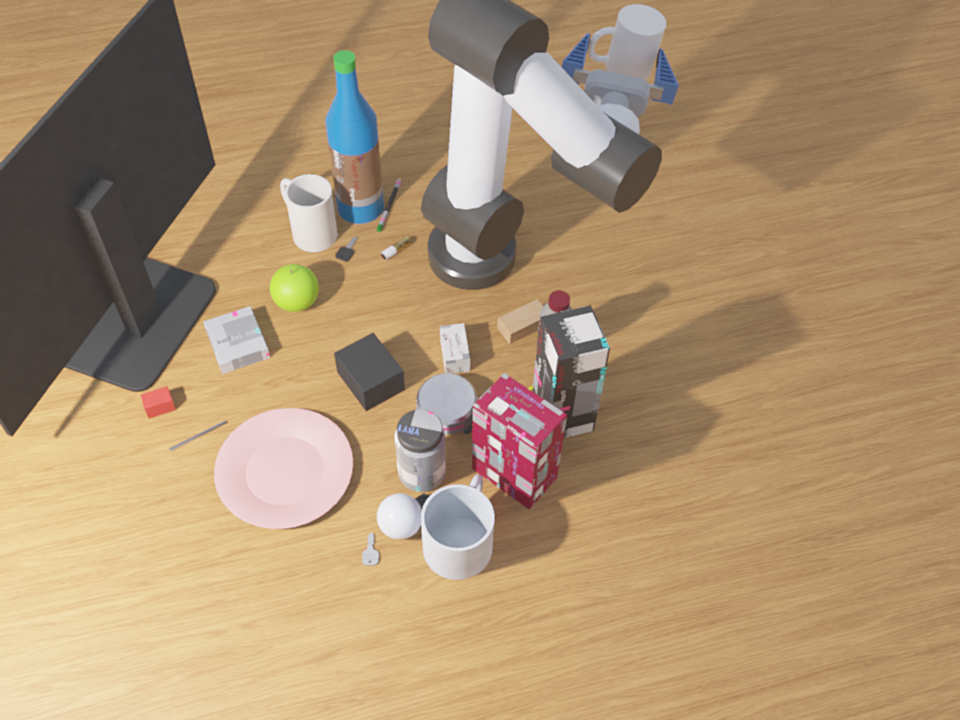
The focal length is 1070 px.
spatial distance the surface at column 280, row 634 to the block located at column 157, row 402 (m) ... 0.38
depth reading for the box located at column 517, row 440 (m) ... 1.32
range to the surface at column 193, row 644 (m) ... 1.32
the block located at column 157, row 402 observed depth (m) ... 1.49
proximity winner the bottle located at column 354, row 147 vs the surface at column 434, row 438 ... surface at column 434, row 438
